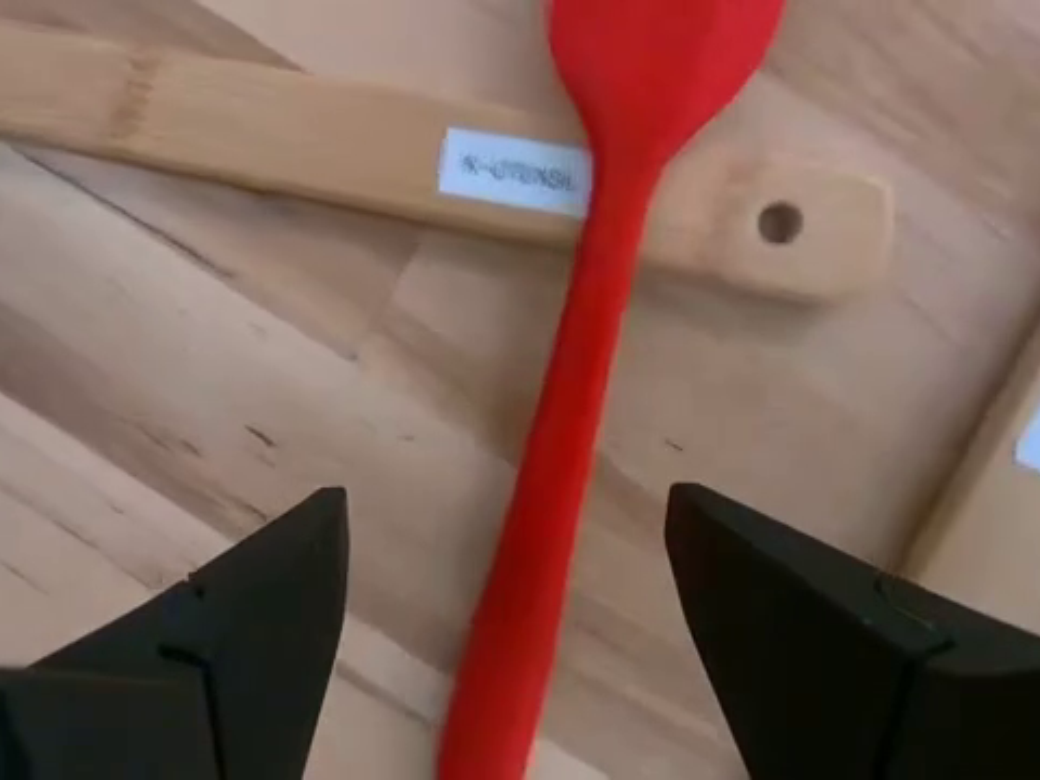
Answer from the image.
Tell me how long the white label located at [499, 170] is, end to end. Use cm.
3 cm

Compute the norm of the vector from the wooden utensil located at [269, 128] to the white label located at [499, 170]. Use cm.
5 cm

